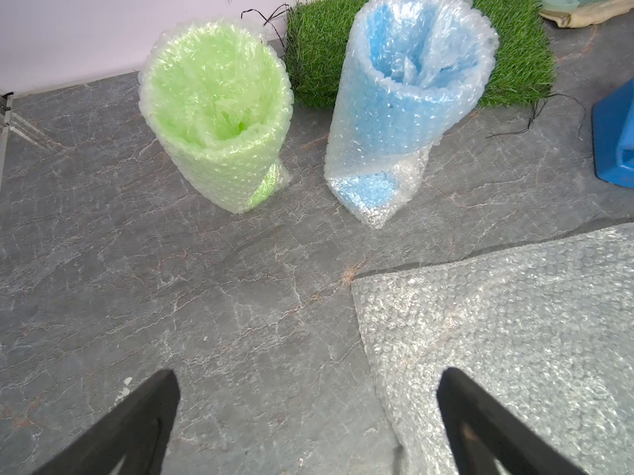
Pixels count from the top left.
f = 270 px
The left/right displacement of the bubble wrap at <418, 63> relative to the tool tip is 8 cm right.
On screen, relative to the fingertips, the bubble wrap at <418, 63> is higher.
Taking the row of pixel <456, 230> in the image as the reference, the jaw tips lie below it.
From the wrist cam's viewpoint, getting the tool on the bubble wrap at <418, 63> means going up.
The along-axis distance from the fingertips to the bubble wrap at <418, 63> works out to 16 cm.
